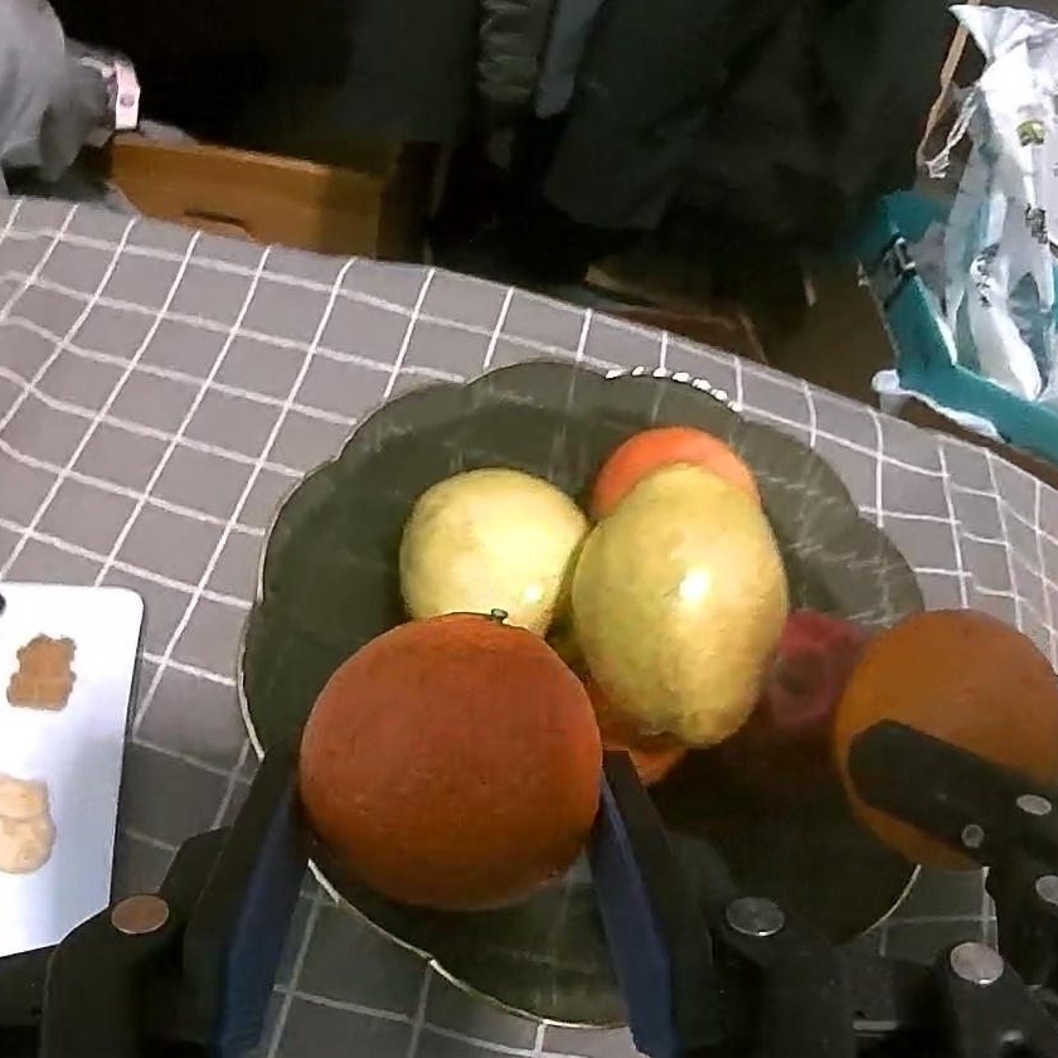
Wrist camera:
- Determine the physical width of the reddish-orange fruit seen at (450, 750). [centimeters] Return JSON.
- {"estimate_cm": 4.1}
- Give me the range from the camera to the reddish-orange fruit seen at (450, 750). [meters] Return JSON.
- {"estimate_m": 0.097}
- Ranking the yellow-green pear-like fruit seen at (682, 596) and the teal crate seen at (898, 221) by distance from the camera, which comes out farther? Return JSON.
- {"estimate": "teal crate"}
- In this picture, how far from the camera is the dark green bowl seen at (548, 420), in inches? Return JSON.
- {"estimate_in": 12.2}
